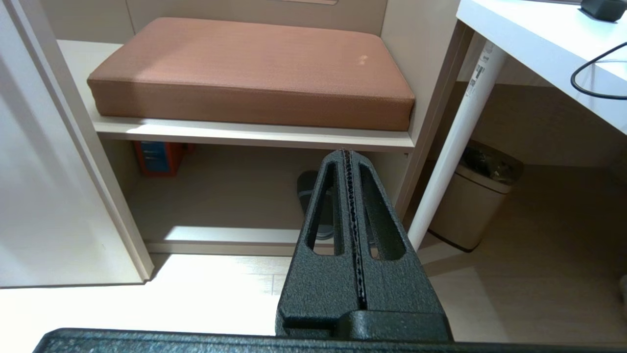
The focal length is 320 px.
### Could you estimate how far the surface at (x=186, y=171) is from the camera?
106.2 centimeters

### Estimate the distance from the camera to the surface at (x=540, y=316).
85.1 centimeters

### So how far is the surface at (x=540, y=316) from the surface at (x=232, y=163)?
103.3 centimeters

